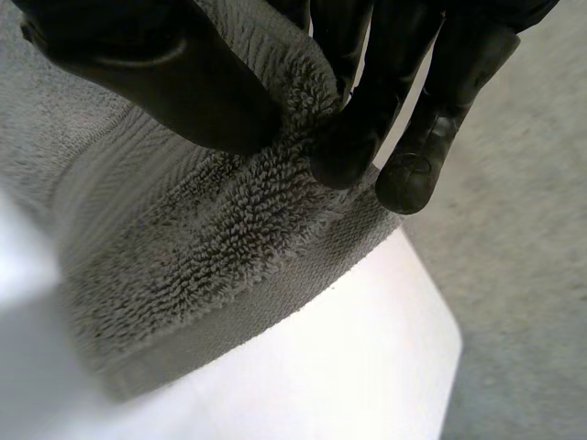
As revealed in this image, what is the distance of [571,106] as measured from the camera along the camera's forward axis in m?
0.537

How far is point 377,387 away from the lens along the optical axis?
1.447ft

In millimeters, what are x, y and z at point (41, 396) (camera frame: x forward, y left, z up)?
(209, 145, -105)

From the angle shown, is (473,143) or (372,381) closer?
(372,381)

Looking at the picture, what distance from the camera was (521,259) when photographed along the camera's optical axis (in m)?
0.626

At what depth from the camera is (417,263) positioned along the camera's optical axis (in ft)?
2.300

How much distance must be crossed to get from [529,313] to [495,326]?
6.5 cm

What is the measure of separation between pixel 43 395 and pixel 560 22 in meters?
0.730

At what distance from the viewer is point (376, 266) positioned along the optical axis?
57.6cm

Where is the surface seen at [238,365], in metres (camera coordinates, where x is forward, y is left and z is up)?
(0.314, 0.046, -0.129)

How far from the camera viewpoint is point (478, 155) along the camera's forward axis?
0.620 meters

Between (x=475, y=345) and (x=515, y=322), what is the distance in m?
0.092

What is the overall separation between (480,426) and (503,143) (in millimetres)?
582

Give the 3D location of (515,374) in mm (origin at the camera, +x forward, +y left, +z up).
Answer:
(682, -428, -301)

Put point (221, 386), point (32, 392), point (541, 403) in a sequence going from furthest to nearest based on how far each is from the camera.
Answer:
point (541, 403) > point (221, 386) > point (32, 392)

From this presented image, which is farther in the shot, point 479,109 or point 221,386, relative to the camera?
point 479,109

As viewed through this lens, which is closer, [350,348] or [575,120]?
[350,348]

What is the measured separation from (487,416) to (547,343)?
0.212m

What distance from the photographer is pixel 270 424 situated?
1.015ft

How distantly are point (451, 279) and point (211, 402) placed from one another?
56.3 cm

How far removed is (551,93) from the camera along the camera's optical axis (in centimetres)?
54.5

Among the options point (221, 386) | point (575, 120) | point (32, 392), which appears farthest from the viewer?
point (575, 120)

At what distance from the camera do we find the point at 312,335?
15.64 inches
